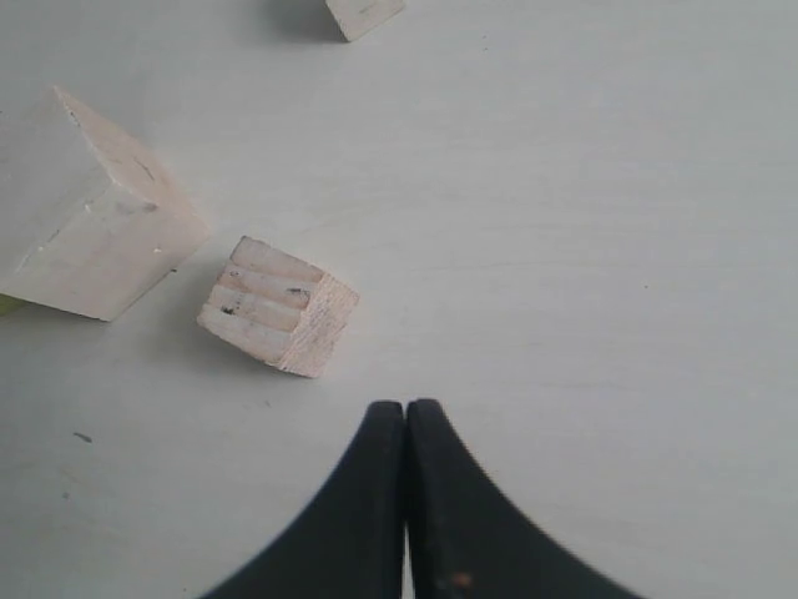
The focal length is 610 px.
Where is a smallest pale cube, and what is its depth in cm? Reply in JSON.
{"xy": [276, 306], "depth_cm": 28.5}
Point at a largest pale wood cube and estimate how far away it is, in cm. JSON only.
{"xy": [97, 224], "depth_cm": 29.5}
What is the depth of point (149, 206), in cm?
30.5
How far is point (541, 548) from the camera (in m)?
0.070
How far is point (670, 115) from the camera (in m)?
0.306
